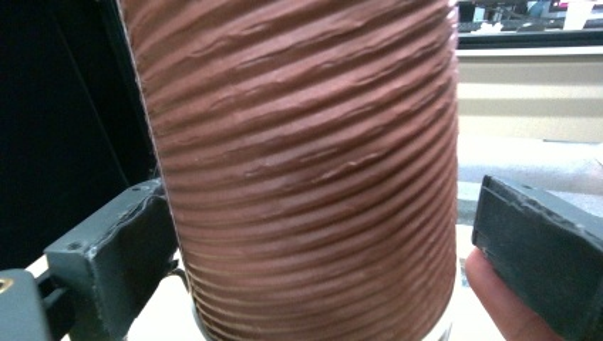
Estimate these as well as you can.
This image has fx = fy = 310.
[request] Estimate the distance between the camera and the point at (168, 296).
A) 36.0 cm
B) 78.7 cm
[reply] A) 36.0 cm
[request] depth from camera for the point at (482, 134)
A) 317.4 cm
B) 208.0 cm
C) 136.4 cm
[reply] C) 136.4 cm
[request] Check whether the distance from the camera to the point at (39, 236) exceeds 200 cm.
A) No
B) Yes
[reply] A) No
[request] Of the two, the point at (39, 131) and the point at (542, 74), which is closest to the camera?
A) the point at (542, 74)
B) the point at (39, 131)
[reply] B) the point at (39, 131)
